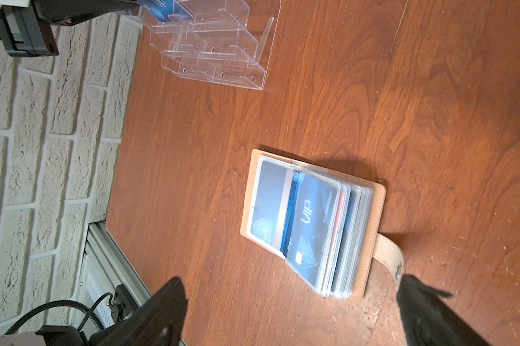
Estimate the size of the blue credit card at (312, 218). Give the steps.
Physical span ≈ 8.7 cm
Endpoints: (302, 276), (319, 180)
Span in the image = √((319 − 302)² + (276 − 180)²) = 97 px
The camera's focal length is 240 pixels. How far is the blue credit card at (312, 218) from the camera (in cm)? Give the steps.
Depth = focal length × physical span ÷ span in the image = 240 × 8.7 ÷ 97 = 21.5 cm
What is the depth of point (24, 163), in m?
0.47
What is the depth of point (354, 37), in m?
0.23
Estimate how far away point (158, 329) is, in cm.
7.5
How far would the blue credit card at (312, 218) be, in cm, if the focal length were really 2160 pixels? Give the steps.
Depth = focal length × physical span ÷ span in the image = 2160 × 8.7 ÷ 97 = 193.7 cm
